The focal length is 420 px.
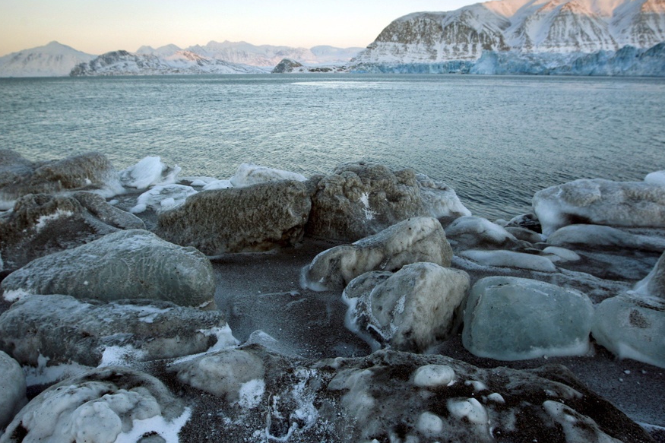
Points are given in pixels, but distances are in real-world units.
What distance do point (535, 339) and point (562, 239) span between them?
4.61m

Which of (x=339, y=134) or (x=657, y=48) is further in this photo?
(x=657, y=48)

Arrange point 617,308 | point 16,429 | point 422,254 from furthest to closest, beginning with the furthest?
point 422,254 > point 617,308 > point 16,429

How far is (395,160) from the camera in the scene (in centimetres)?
1462

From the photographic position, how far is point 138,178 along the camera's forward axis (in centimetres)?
1121

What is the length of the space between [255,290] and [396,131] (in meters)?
16.7

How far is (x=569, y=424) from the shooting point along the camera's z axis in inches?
91.6

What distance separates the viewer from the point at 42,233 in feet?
19.9

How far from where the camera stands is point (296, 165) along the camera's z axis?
1403 centimetres

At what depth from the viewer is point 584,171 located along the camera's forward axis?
516 inches

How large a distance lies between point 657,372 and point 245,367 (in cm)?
354

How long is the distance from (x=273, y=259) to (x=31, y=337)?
3378 mm

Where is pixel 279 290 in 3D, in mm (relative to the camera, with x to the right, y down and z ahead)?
(-678, 880, 5361)

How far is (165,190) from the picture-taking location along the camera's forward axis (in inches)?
395

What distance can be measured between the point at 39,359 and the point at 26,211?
3778mm

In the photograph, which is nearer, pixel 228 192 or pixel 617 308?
pixel 617 308

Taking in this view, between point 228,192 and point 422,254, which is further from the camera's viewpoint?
point 228,192

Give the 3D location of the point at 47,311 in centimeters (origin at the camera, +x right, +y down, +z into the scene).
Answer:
(-244, 77, 360)

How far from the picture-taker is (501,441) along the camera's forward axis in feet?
7.35

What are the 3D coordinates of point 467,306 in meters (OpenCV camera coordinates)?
(1.39, 0.87, 4.32)

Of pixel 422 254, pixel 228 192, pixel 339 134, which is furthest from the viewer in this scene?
pixel 339 134

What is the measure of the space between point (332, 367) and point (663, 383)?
289 cm

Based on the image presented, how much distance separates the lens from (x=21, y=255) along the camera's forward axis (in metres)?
5.83
